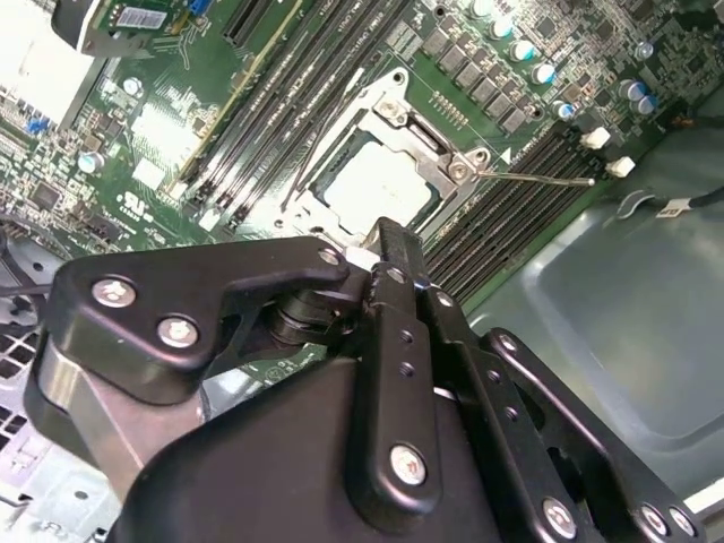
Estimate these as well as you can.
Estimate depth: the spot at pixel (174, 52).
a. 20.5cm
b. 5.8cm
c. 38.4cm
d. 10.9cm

a

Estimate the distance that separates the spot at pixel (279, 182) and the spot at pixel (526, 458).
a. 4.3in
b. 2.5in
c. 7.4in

c

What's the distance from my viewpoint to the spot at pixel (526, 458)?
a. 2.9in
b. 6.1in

a

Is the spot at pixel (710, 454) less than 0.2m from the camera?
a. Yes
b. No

a

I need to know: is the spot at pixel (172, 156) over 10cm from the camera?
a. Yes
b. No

a

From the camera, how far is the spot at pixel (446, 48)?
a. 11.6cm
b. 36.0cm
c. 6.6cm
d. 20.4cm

d

